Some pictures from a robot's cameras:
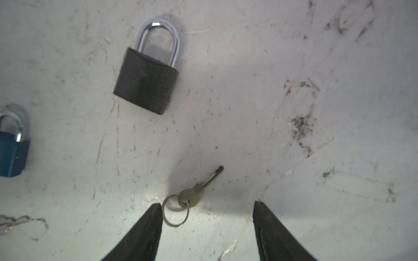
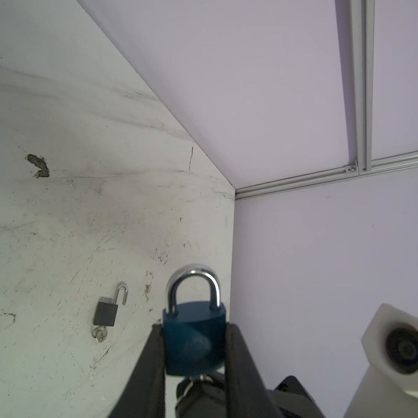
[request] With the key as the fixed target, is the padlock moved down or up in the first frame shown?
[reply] Down
